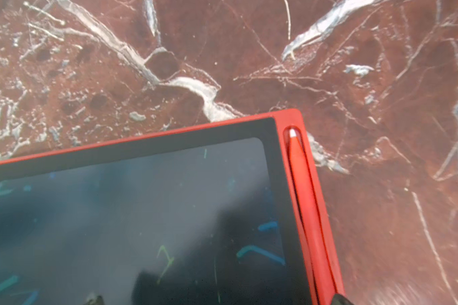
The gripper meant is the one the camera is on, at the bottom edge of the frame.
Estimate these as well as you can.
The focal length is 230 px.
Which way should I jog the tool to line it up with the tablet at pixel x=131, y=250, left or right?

Left.

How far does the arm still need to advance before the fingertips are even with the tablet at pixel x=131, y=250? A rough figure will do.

1 in.

